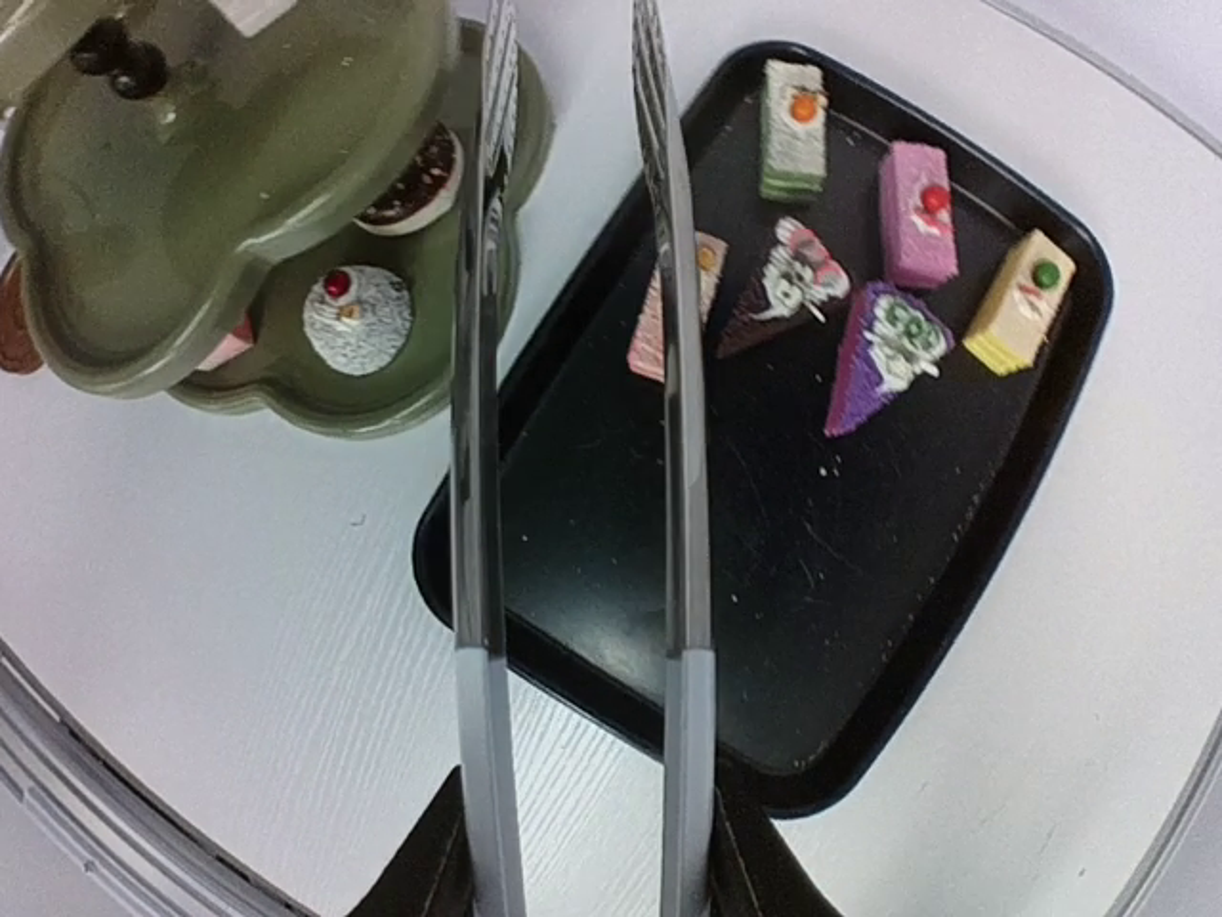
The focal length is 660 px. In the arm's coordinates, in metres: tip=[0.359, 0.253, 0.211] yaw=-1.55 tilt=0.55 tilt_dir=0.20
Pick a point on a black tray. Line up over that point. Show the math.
Black tray: pixel (860, 545)
Where the gripper would land: (644, 604)
Error right in the image ≈ 0.105 m
Error up in the image ≈ 0.025 m
Image right, in the arm's axes = (cos(yaw), sin(yaw)) = (cos(-1.55), sin(-1.55)) = (0.021, -1.000)
Image up, in the arm's axes = (-sin(yaw), cos(yaw)) = (1.000, 0.021)
Move = error right × image right + error up × image up = 0.105 × (0.021, -1.000) + 0.025 × (1.000, 0.021) = (0.027, -0.104) m
Goal = tip + move = (0.359, 0.253) + (0.027, -0.104) = (0.386, 0.149) m
Distance to move = √(0.027² + (-0.104)²) = 0.107 m
Lined up already (within 0.02 m)? 0.107 ≥ 0.02, so no
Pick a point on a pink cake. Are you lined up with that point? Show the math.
Pink cake: pixel (913, 182)
Where the gripper would land: (644, 604)
Error right in the image ≈ 0.135 m
Error up in the image ≈ 0.194 m
Image right, in the arm's axes = (cos(yaw), sin(yaw)) = (cos(-1.55), sin(-1.55)) = (0.021, -1.000)
Image up, in the arm's axes = (-sin(yaw), cos(yaw)) = (1.000, 0.021)
Move = error right × image right + error up × image up = 0.135 × (0.021, -1.000) + 0.194 × (1.000, 0.021) = (0.197, -0.131) m
Goal = tip + move = (0.359, 0.253) + (0.197, -0.131) = (0.556, 0.122) m
Distance to move = √(0.197² + (-0.131)²) = 0.237 m
Lined up (within 0.02 m)? 0.237 ≥ 0.02, so no
